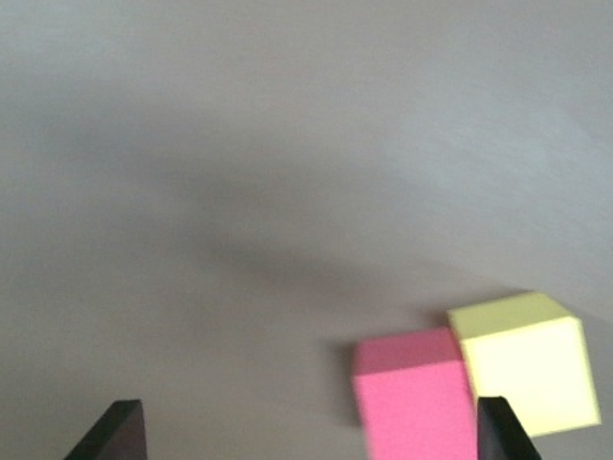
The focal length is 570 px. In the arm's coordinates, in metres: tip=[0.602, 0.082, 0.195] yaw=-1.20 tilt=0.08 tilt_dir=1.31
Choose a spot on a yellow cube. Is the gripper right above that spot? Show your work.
Yellow cube: at (526, 362)
Where the gripper would land: (351, 272)
Offset right in the image ≈ 0.098 m
Offset up in the image ≈ -0.039 m
Image right, in the arm's axes = (cos(yaw), sin(yaw)) = (cos(-1.20), sin(-1.20)) = (0.362, -0.932)
Image up, in the arm's axes = (-sin(yaw), cos(yaw)) = (0.932, 0.362)
Move = offset right · image right + offset up · image up = 0.098 · (0.362, -0.932) + (-0.039) · (0.932, 0.362) = (-0.001, -0.105) m
New position = tip + move = (0.602, 0.082) + (-0.001, -0.105) = (0.601, -0.023) m
Length of the move = √((-0.001)² + (-0.105)²) = 0.105 m
Lined up (within 0.02 m)? 0.105 ≥ 0.02, so no
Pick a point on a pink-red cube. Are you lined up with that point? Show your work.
Pink-red cube: at (415, 399)
Where the gripper would land: (351, 272)
Offset right in the image ≈ 0.038 m
Offset up in the image ≈ -0.060 m
Image right, in the arm's axes = (cos(yaw), sin(yaw)) = (cos(-1.20), sin(-1.20)) = (0.362, -0.932)
Image up, in the arm's axes = (-sin(yaw), cos(yaw)) = (0.932, 0.362)
Move = offset right · image right + offset up · image up = 0.038 · (0.362, -0.932) + (-0.060) · (0.932, 0.362) = (-0.042, -0.057) m
New position = tip + move = (0.602, 0.082) + (-0.042, -0.057) = (0.560, 0.025) m
Length of the move = √((-0.042)² + (-0.057)²) = 0.071 m
Lined up (within 0.02 m)? 0.071 ≥ 0.02, so no
